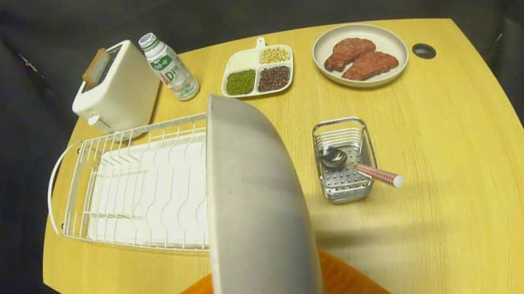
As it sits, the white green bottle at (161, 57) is 8 inches tall.
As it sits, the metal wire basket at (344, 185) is 3 inches tall.
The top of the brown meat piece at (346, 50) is 1 inch above the table.
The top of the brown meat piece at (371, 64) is 1 inch above the table.
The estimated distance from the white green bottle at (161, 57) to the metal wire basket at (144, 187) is 12 inches.
